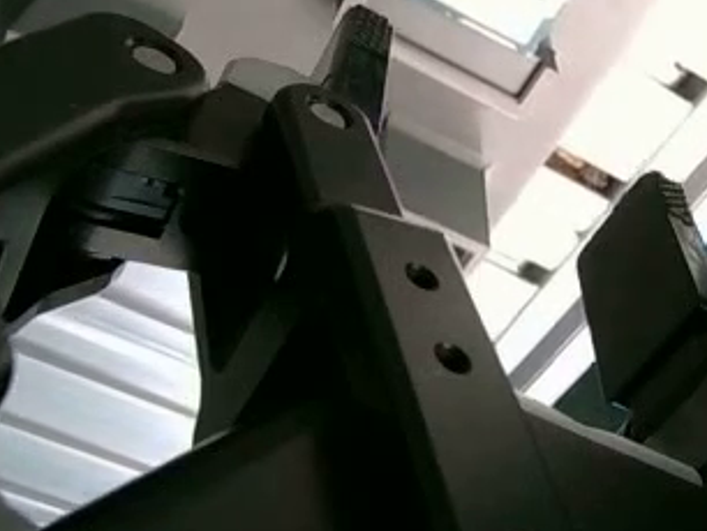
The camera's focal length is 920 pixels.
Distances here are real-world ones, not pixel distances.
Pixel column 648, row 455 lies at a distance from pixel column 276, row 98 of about 0.062 m.
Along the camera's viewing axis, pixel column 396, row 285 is 0.089 m out.
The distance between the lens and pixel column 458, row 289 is 0.093 m.
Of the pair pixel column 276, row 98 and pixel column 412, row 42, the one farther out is pixel column 412, row 42.
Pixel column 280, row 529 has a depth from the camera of 0.070 m.
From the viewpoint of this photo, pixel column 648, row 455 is 0.097 m away.
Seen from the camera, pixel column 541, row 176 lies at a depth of 0.278 m.
